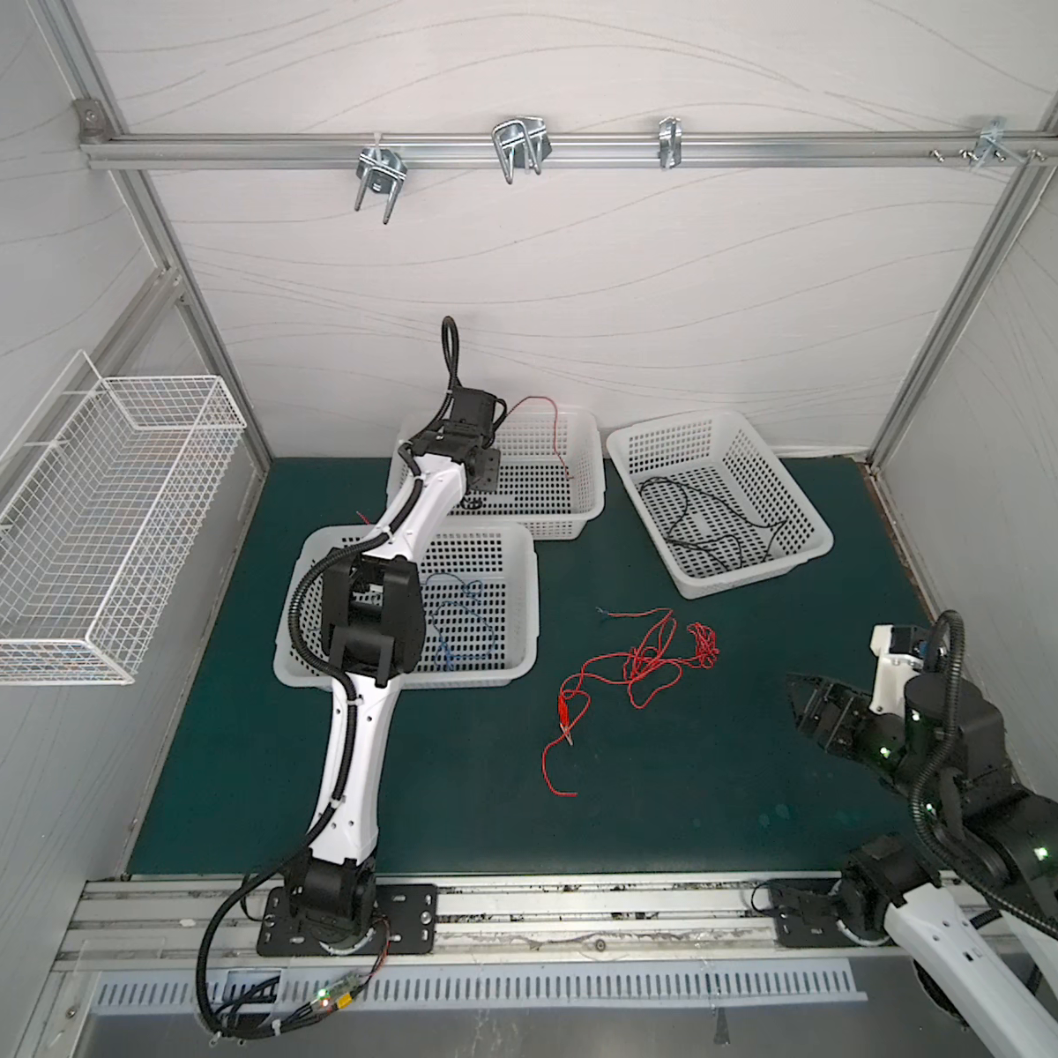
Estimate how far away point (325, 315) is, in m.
1.03
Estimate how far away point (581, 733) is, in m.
0.90
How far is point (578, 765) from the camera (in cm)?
87.2
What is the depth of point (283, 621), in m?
0.90
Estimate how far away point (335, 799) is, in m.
0.65
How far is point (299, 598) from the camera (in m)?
0.57
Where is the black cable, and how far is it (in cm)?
(705, 520), 114.3 cm
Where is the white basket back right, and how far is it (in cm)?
(670, 469), 122.0 cm
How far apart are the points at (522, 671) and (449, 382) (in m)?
0.40
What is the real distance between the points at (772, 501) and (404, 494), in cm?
66.5
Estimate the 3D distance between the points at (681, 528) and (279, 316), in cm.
75.3
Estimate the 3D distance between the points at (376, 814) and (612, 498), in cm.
59.7
